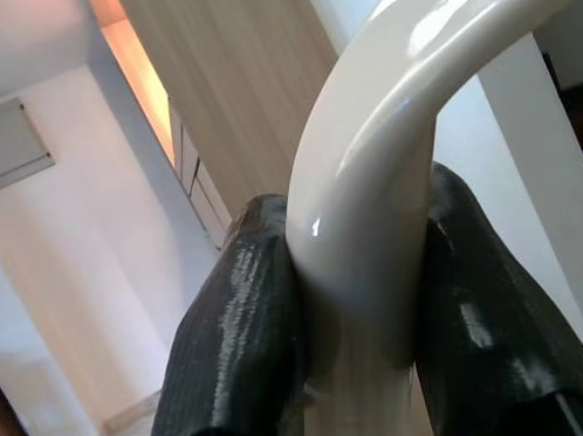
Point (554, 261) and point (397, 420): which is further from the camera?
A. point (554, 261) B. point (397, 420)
A
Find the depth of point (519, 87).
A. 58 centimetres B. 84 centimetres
B
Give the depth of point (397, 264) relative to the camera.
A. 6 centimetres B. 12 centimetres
A
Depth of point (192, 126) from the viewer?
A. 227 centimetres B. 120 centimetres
B
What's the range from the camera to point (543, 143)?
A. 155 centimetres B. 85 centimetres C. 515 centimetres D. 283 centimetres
B
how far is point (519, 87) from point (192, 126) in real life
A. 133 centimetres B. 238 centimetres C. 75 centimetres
C
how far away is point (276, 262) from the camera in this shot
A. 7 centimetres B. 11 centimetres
A
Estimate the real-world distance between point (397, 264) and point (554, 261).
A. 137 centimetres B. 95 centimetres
B
